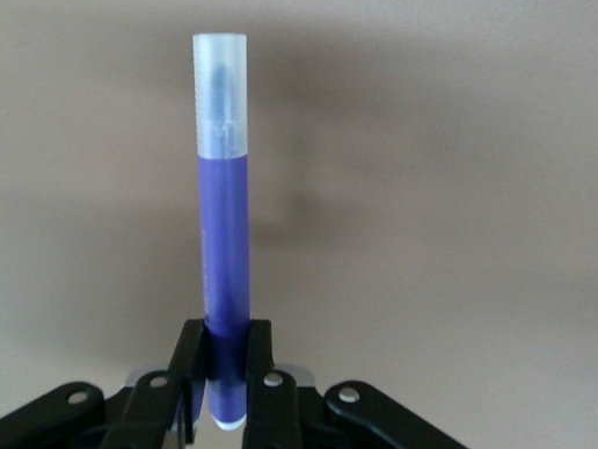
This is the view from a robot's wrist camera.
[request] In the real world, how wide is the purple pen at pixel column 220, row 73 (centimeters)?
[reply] It measures about 1.5 centimeters.
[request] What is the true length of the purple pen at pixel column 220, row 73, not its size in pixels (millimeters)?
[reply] Approximately 133 millimeters.
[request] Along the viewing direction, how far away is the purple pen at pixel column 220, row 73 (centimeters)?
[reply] Approximately 13.1 centimeters.
